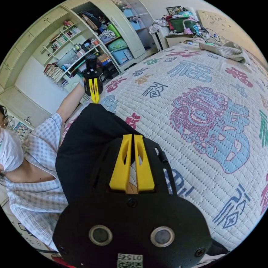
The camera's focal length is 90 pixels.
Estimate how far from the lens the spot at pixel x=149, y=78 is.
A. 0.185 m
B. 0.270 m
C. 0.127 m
B. 0.270 m
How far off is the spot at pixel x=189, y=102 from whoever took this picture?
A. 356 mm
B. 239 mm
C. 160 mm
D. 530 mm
C. 160 mm
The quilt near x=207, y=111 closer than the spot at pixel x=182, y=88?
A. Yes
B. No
A. Yes
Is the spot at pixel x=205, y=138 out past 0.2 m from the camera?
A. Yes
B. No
B. No
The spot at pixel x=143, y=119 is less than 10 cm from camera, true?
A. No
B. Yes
A. No
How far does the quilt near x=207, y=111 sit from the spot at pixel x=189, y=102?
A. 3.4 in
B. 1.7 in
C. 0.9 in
B. 1.7 in
